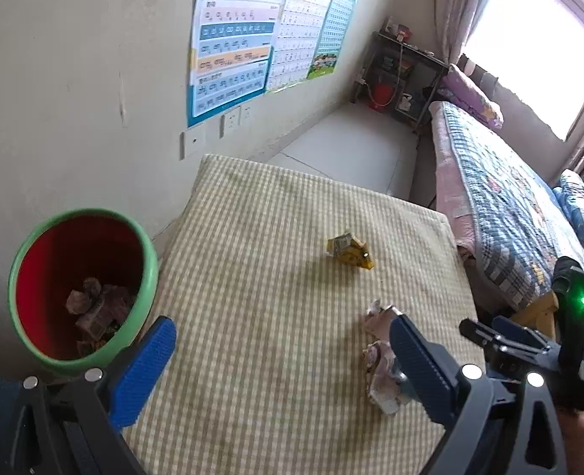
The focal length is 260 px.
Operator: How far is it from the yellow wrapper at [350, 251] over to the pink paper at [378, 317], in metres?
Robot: approx. 0.107 metres
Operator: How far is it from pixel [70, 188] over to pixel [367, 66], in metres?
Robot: approx. 2.378 metres
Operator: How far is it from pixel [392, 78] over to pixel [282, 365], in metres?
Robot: approx. 2.479 metres
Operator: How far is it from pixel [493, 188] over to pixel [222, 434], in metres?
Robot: approx. 0.969 metres
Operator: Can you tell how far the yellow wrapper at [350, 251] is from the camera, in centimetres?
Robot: approx. 38.0 centimetres
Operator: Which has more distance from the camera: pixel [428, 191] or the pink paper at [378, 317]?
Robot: pixel [428, 191]
